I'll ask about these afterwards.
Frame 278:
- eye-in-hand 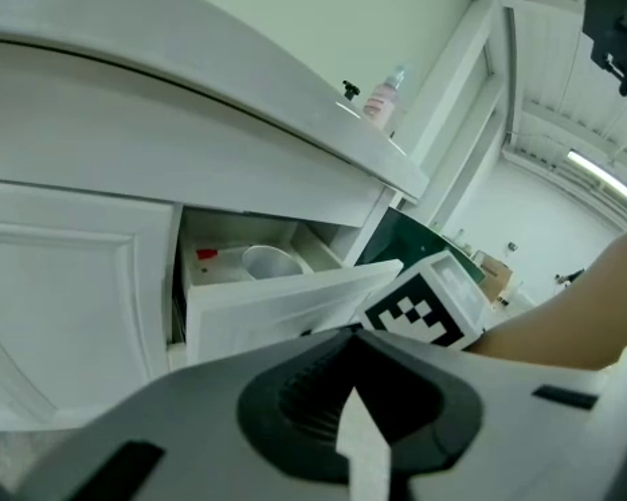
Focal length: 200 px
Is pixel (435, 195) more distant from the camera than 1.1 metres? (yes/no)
yes
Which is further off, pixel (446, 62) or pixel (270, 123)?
pixel (446, 62)
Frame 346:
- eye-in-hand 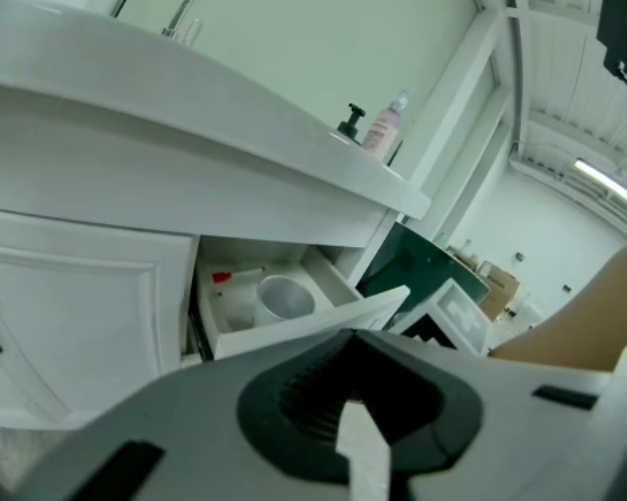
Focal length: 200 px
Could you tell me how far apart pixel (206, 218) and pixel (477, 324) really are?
approx. 0.26 metres
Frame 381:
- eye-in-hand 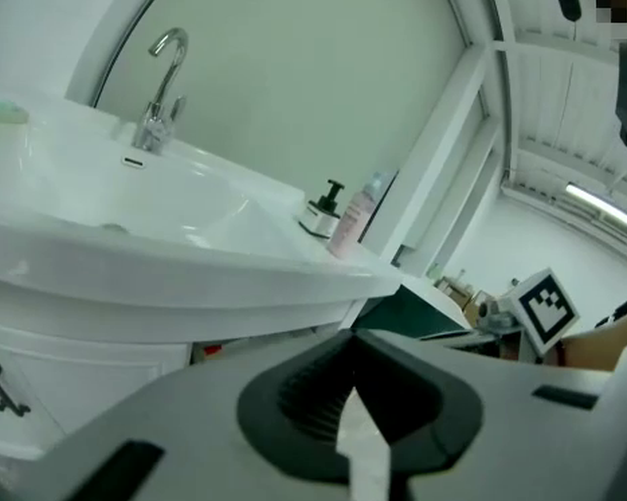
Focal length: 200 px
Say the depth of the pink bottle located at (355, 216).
approx. 0.38 metres
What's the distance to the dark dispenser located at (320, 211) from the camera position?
approx. 0.46 metres
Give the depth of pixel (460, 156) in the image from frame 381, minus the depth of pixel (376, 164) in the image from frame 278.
1.36 metres
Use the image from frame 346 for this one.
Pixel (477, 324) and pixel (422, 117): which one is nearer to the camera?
pixel (477, 324)
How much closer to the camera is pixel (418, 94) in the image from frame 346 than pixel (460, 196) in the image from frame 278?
1.19 metres
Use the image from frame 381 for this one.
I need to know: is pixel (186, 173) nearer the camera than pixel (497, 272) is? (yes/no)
yes
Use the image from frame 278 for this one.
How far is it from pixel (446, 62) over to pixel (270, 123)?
approx. 1.57 metres
